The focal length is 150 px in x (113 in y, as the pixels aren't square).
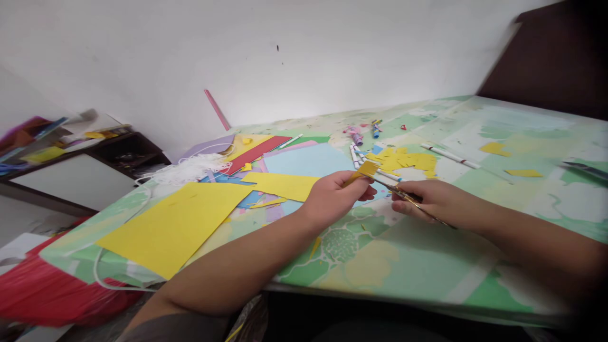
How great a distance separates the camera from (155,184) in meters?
0.46

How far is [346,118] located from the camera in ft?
2.24

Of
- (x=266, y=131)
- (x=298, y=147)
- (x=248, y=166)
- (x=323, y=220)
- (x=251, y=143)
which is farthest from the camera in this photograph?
(x=266, y=131)

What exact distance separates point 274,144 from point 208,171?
24.3cm

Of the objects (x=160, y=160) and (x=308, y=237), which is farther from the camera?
(x=160, y=160)

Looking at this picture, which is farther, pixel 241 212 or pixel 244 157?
pixel 244 157

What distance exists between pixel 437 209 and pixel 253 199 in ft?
1.00

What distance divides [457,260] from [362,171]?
17.9 cm

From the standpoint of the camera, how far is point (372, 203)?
26.1cm

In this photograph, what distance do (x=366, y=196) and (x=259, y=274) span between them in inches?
6.85

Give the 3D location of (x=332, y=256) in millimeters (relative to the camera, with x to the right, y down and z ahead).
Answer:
(36, 152, 202)

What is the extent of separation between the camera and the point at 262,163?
1.437ft

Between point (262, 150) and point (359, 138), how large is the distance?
1.049 feet

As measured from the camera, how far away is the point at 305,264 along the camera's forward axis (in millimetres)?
200

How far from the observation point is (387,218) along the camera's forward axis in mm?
234

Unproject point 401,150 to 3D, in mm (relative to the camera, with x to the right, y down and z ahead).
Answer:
(242, -74, 379)

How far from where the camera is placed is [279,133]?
0.66m

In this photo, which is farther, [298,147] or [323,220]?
[298,147]

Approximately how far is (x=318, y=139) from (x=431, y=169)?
0.34 m

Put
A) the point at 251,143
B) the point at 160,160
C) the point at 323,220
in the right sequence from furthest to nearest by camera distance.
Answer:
1. the point at 160,160
2. the point at 251,143
3. the point at 323,220

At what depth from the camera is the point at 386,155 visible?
0.37m

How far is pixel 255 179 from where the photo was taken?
0.38m

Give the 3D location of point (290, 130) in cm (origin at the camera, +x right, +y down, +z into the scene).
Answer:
(-7.0, -24.9, 66.7)
